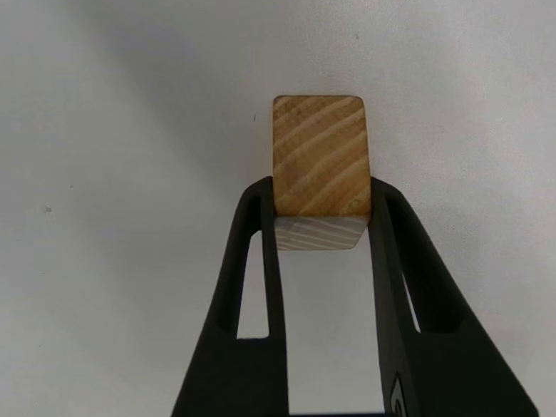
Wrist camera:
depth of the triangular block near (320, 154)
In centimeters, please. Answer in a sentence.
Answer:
The estimated depth of the triangular block near (320, 154) from the camera is 11.1 centimeters.
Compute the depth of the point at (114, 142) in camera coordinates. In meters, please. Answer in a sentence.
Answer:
The z-distance from the camera to the point at (114, 142) is 0.128 meters.
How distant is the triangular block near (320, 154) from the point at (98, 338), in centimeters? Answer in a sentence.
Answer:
Taking depth into account, the point at (98, 338) and the triangular block near (320, 154) are 10.3 centimeters apart.
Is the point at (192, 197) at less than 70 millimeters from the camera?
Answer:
no
